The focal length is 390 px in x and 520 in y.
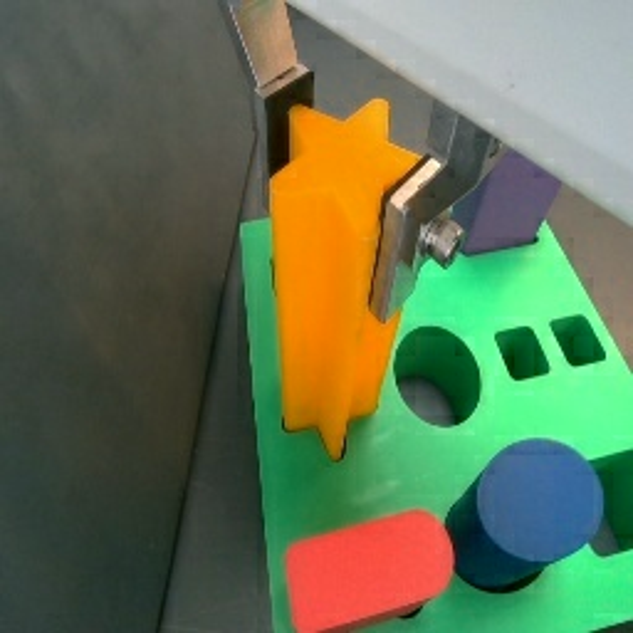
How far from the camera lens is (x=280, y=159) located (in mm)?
143

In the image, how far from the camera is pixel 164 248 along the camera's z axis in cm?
28.4

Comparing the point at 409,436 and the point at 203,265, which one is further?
the point at 203,265

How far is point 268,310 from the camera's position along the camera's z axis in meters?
0.256

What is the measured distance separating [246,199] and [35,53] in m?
0.176

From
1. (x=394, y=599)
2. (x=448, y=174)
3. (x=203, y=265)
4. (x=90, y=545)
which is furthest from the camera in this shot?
(x=203, y=265)

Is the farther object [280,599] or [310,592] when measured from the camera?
[280,599]

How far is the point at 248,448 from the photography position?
0.266 m

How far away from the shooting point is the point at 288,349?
0.173 metres

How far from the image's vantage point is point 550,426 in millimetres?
220

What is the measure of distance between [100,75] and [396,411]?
0.272 m

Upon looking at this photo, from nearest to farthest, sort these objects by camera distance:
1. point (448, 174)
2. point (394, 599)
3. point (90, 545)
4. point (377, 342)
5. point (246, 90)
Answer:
1. point (448, 174)
2. point (394, 599)
3. point (377, 342)
4. point (90, 545)
5. point (246, 90)

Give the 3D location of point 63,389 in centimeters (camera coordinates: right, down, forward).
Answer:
(-13.4, 2.9, 20.9)

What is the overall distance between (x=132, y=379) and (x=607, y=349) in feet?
0.981

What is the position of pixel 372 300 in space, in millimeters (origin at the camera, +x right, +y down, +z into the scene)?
(22, -5, 134)

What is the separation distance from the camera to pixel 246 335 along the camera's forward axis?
0.306 meters

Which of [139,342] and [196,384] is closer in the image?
[139,342]

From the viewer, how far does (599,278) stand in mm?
330

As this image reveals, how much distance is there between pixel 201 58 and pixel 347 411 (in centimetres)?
31.3

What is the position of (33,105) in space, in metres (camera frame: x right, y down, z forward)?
(-0.170, -0.099, 0.236)

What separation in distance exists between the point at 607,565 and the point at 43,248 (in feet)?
1.063

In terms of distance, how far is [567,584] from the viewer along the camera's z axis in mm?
184

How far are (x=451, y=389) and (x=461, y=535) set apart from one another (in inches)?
4.34
